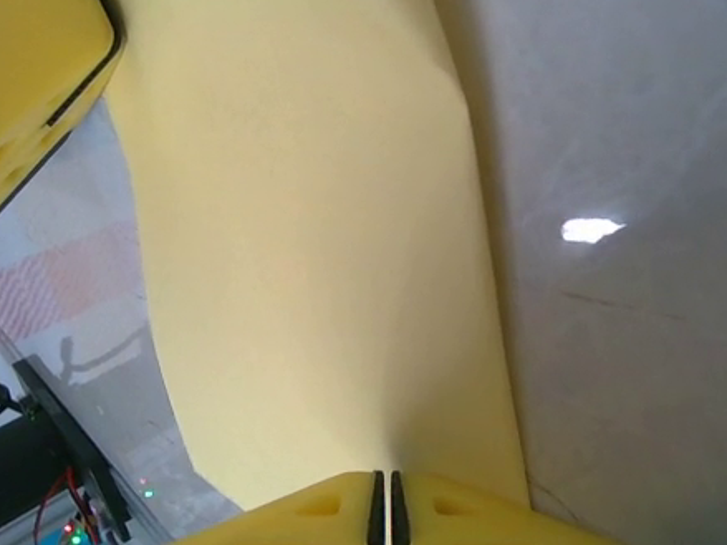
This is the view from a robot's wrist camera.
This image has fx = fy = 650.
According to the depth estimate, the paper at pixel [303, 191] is 9 centimeters from the camera.
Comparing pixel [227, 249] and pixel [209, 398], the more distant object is pixel [209, 398].
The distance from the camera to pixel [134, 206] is 14 centimeters.
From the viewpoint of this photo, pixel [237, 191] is 10 centimeters away.
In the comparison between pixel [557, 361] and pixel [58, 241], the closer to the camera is pixel [557, 361].
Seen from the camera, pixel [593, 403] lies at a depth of 6 centimeters.
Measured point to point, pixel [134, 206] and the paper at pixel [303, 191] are 6 centimeters apart.
